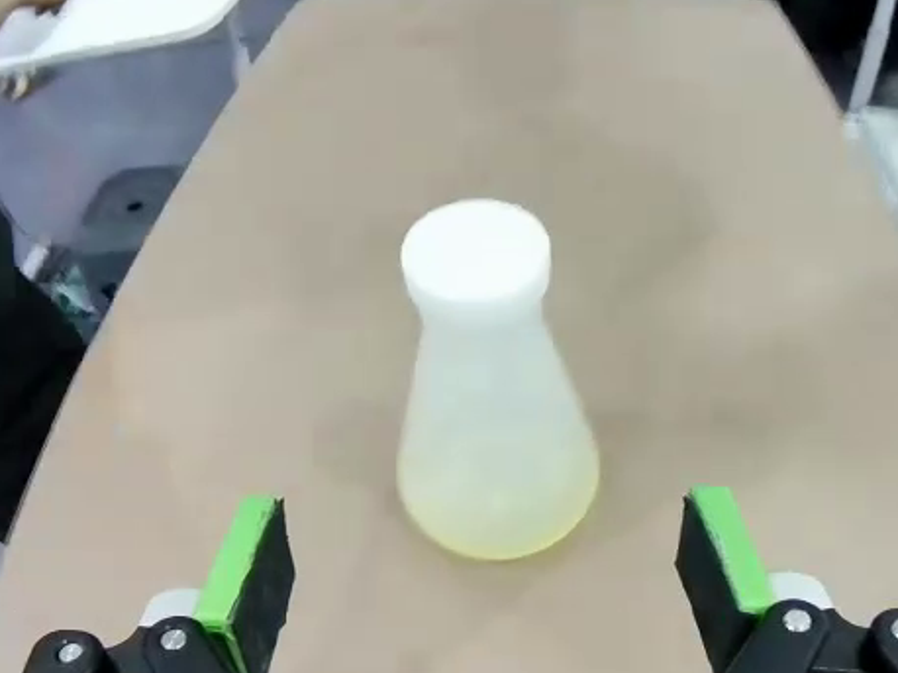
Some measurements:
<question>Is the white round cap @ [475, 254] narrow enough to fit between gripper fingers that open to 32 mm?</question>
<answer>no</answer>
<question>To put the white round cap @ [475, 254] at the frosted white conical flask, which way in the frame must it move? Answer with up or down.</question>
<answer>down</answer>
